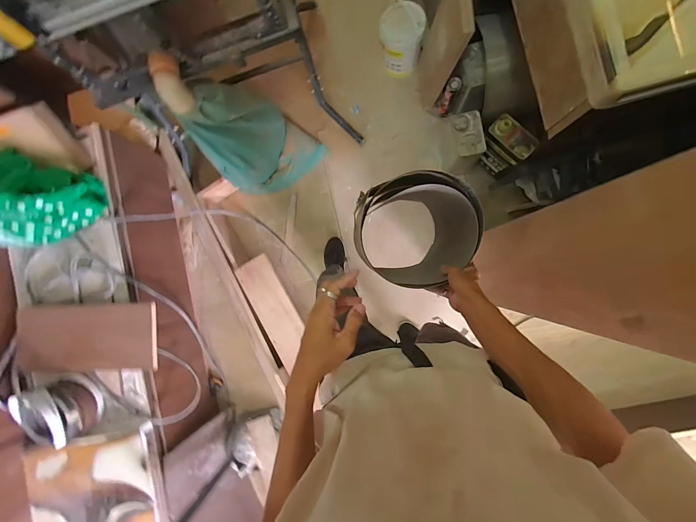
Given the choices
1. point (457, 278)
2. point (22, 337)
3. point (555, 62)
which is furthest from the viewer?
point (22, 337)

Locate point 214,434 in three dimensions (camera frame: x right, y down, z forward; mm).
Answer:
(-544, 708, 1262)

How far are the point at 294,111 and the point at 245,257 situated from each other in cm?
70.1

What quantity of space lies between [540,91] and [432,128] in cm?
62.6

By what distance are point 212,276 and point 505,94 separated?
140.2 cm

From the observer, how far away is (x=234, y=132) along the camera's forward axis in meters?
1.033

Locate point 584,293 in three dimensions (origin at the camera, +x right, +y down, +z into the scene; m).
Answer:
(0.346, 0.048, 0.452)

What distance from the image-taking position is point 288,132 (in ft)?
4.244

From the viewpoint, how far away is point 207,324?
1.492m

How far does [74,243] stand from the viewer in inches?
41.46

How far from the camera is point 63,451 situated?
1018 millimetres

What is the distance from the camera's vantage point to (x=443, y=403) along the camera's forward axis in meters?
0.346

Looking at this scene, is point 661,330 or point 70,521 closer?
point 661,330

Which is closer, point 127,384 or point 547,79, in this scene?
point 547,79

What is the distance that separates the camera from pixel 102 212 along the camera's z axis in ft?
3.563

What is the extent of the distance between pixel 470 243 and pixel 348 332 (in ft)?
1.132

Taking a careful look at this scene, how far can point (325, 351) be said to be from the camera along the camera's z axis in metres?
0.384

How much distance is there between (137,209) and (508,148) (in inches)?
55.58

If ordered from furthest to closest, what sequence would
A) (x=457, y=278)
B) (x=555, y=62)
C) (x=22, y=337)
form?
1. (x=22, y=337)
2. (x=555, y=62)
3. (x=457, y=278)

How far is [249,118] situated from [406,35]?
0.682 meters

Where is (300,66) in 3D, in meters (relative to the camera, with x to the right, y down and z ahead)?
(-0.202, -0.839, 1.330)

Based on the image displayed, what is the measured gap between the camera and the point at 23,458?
102.7 cm

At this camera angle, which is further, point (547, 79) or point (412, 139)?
point (412, 139)
